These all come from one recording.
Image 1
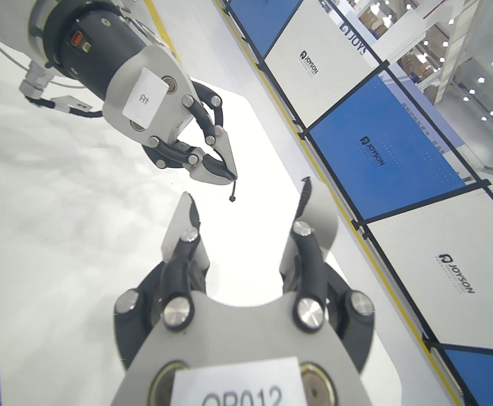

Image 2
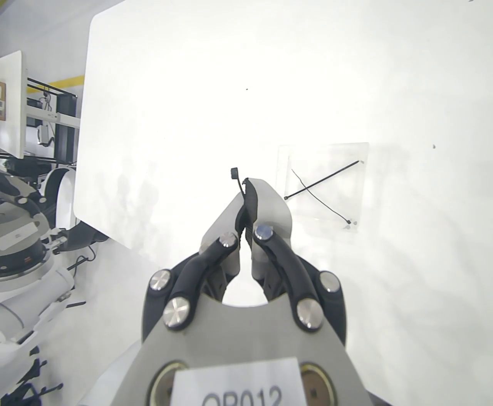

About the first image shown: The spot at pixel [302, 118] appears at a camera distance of 2.3 meters.
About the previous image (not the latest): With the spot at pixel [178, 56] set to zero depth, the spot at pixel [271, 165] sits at -1.0 meters.
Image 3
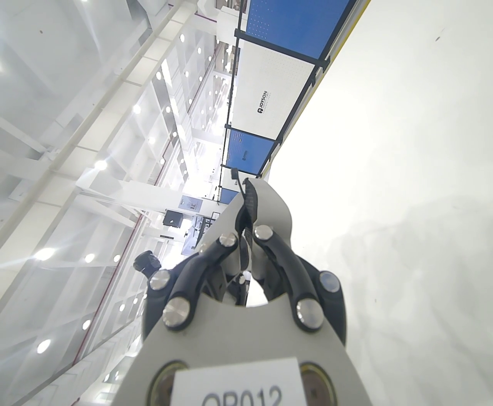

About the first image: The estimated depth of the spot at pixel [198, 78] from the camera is 1.6 meters.
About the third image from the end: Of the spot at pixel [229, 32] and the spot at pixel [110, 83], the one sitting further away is the spot at pixel [229, 32].
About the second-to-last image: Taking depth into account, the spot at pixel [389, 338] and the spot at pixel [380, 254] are 0.1 meters apart.
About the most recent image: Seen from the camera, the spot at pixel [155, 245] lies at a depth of 6.7 meters.
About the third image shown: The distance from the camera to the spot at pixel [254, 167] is 3.7 meters.
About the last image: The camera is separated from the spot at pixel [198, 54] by 6.7 meters.
